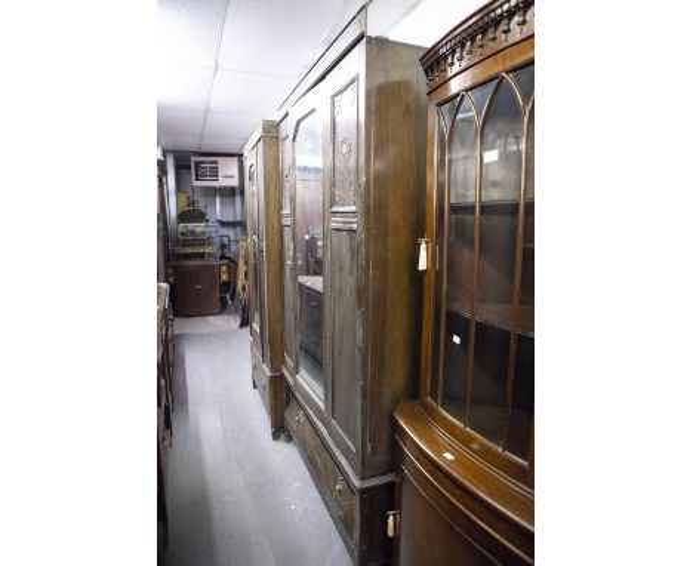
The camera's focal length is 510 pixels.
The camera is separated from the wardrobe drawer at 322,467 by 2.13 m.
From where the picture was taken, the dark wood cabinet at 264,265 is about 2.82 m away.
The distance from the camera to the curved glass cabinet front comes out to 1.32 m.
The actual length of the curved glass cabinet front is close to 0.92 m.
In real life, the dark wood cabinet at 264,265 is about 1.69 m long.
